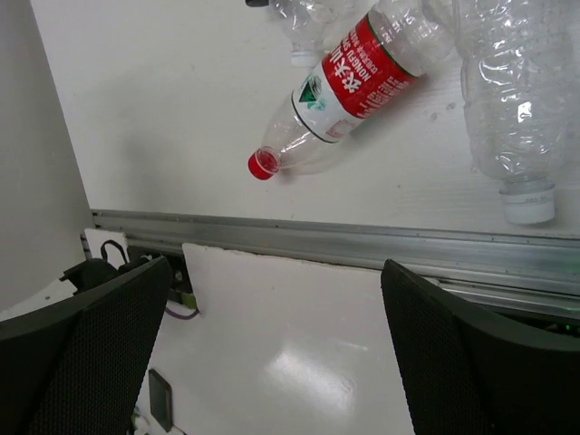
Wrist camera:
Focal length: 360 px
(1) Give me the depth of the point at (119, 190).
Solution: 68.9 cm from the camera.
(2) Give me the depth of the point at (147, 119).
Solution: 55.8 cm from the camera.
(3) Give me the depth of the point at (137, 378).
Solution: 11.8 cm from the camera.
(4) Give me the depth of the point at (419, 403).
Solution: 10.4 cm from the camera.
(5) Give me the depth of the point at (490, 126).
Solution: 27.4 cm from the camera.
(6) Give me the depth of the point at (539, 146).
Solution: 25.3 cm from the camera.
